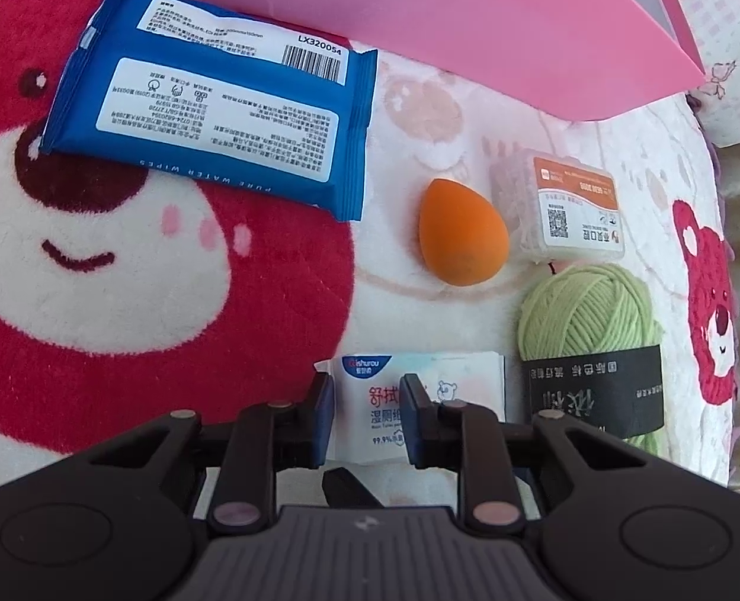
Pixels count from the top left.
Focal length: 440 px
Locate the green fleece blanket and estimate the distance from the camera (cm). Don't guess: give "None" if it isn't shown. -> None
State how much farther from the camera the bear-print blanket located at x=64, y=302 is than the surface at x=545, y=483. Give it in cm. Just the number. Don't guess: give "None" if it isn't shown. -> 4.4
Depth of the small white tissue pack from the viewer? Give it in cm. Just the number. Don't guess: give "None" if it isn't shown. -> 17.6
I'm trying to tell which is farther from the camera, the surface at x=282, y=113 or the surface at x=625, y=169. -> surface at x=625, y=169
